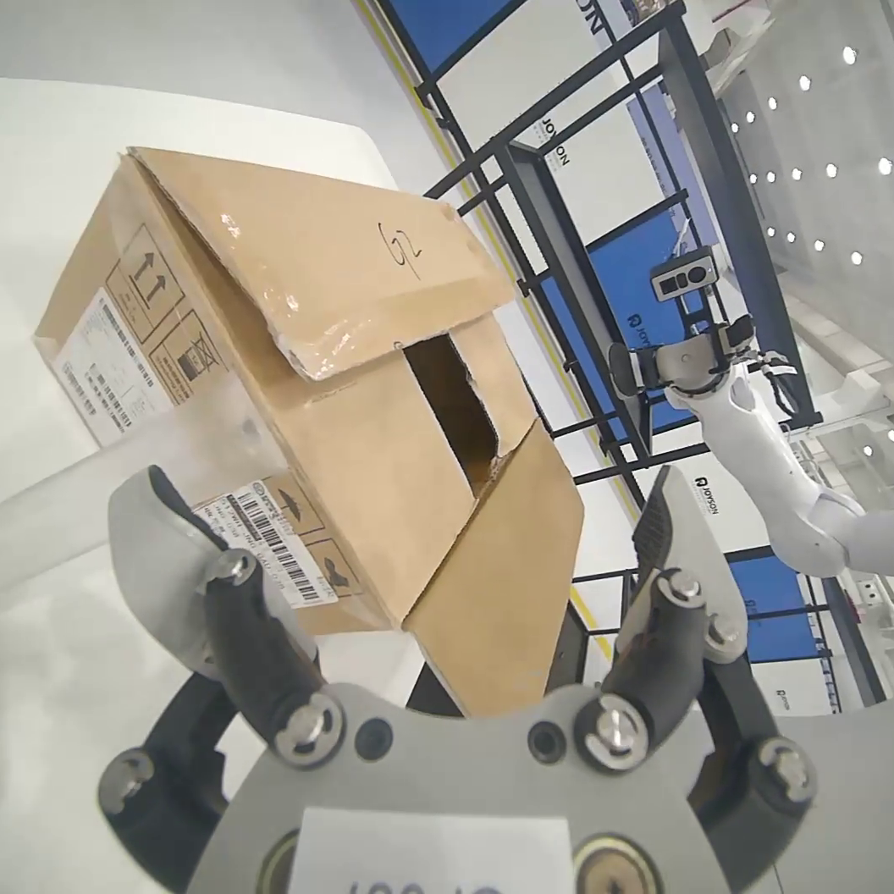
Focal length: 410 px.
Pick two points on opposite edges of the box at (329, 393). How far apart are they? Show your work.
True size ≈ 43.3 cm
Endpoints: (69, 260), (580, 521)
Size in pixels = √((580 − 69)² + (521 − 260)²) = 574 px
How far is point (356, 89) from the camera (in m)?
1.95
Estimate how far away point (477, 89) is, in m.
2.41
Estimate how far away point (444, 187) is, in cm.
84.4
